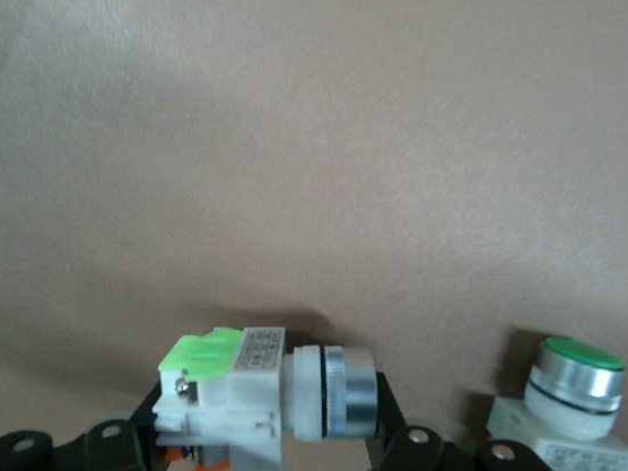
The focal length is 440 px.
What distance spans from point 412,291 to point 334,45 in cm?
9.1

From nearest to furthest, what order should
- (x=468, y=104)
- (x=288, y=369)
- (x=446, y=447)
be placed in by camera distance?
(x=446, y=447) < (x=288, y=369) < (x=468, y=104)

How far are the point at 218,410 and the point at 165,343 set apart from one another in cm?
4.8

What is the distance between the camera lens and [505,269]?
0.16 m

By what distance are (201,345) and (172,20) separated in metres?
0.11

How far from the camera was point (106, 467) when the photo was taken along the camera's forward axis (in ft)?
0.30

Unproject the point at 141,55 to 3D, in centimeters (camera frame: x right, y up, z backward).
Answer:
(-5.7, 6.0, -14.4)

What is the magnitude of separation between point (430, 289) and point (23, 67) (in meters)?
0.16

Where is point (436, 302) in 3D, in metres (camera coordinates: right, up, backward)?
(0.046, -0.025, -0.164)

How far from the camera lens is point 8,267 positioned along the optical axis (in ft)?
0.49

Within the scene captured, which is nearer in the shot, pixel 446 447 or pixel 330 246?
pixel 446 447

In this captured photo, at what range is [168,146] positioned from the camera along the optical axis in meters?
0.15

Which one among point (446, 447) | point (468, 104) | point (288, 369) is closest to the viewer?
point (446, 447)

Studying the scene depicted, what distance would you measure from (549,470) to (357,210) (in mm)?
93

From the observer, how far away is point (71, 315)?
6.06 inches

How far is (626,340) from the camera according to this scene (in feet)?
0.56

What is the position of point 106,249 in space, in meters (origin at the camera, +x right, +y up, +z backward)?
(-0.073, -0.005, -0.152)

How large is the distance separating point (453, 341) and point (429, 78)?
3.80 inches

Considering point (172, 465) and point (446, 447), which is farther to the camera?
point (172, 465)

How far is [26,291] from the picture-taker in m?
0.15

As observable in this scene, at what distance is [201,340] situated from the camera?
0.471 feet

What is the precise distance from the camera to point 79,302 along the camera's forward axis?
0.504 feet

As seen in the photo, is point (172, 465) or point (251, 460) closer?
point (251, 460)
